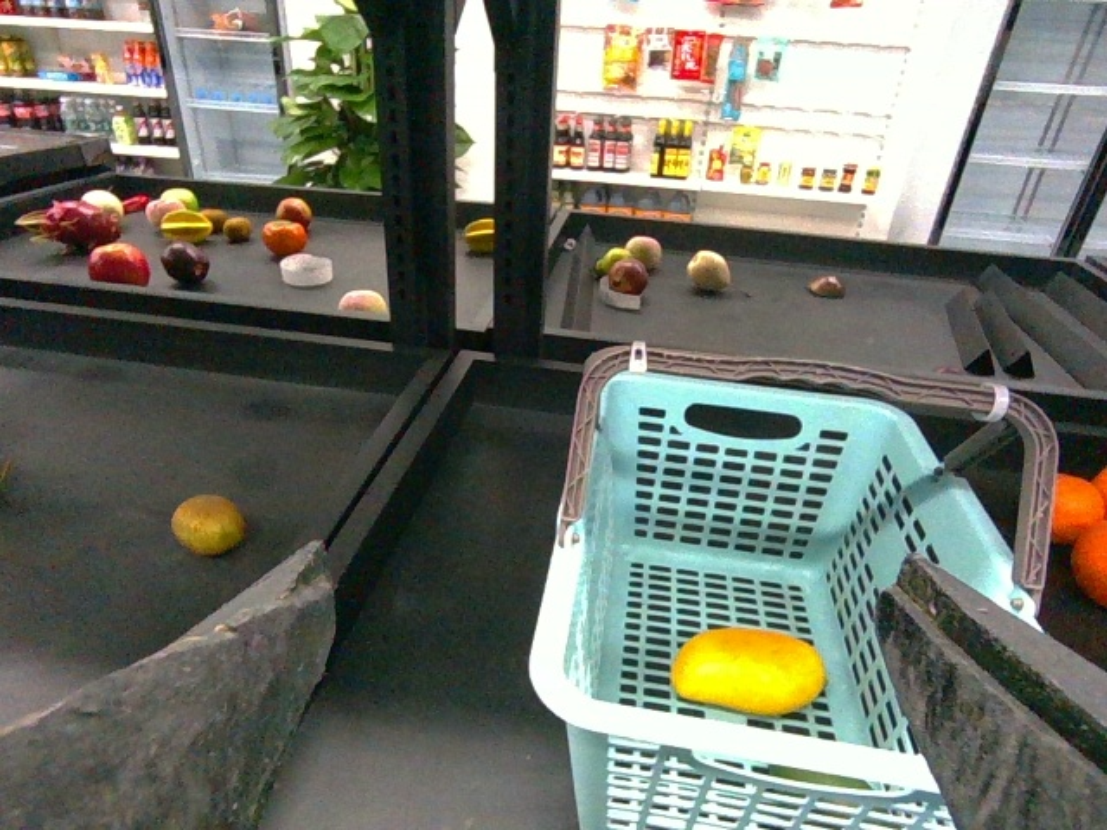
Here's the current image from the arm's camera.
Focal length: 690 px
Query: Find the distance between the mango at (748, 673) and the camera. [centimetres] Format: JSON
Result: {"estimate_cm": 51.9}
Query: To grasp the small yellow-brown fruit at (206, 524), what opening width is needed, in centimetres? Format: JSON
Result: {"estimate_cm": 7.2}
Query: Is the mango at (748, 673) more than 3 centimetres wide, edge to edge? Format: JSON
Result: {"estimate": true}
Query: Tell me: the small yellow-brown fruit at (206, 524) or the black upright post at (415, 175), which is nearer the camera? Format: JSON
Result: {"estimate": "small yellow-brown fruit"}
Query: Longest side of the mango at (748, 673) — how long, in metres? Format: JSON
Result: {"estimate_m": 0.119}
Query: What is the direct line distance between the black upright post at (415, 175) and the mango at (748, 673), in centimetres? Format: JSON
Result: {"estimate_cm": 68.9}
